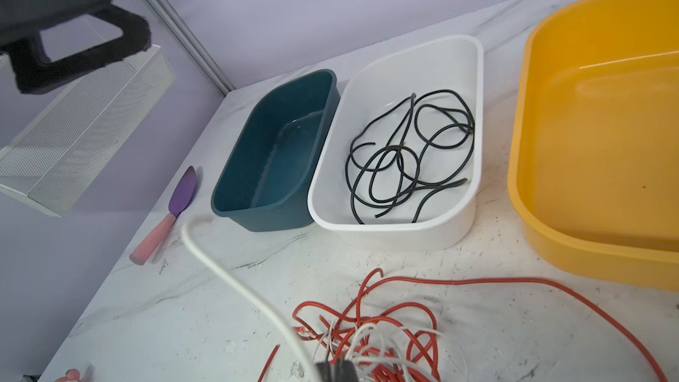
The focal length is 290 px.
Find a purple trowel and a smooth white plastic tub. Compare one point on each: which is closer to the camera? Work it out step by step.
Purple trowel: pixel (185, 188), depth ~ 58.3 cm
Smooth white plastic tub: pixel (445, 63), depth ~ 35.0 cm
Compare the depths: 35.0 < 58.3
Answer: smooth white plastic tub
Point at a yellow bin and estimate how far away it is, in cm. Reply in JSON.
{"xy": [627, 159], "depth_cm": 23.5}
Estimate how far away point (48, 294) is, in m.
0.544
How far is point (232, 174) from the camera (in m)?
0.431
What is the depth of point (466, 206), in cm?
21.9
